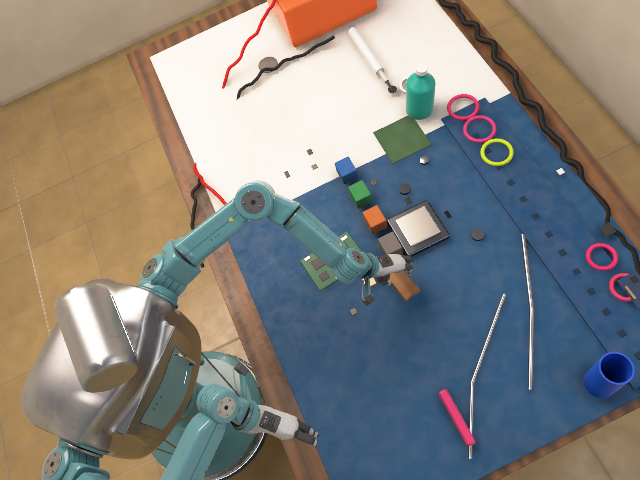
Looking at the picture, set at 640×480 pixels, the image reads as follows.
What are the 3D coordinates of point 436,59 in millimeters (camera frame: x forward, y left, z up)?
(2045, -395, 613)

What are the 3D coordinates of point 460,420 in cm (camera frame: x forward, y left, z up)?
(151.6, -35.3, -45.4)

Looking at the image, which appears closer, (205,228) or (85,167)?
(205,228)

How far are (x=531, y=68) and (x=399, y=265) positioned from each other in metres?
1.785

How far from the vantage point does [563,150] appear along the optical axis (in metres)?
1.800

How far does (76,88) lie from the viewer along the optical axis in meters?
3.358

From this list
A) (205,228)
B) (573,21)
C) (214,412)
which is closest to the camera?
(214,412)

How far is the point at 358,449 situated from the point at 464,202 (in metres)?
0.772

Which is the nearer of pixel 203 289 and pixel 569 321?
pixel 569 321

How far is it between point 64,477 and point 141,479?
3.928 feet

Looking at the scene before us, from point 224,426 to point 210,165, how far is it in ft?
3.478

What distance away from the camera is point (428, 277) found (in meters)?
1.718

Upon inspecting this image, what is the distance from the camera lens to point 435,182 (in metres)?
1.845

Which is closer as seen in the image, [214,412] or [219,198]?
[214,412]

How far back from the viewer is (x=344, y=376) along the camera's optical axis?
1639mm

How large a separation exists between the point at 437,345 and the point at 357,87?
3.046ft

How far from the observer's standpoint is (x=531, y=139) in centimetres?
185.1

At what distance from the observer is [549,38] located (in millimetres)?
2891

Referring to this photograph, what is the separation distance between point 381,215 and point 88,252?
170.0 centimetres

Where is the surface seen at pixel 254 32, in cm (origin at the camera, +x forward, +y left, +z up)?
(224.6, 24.4, 77.3)

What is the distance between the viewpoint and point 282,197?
1459 mm

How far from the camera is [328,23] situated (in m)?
2.138

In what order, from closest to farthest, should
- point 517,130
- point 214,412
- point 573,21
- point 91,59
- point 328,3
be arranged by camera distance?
point 214,412, point 517,130, point 328,3, point 573,21, point 91,59
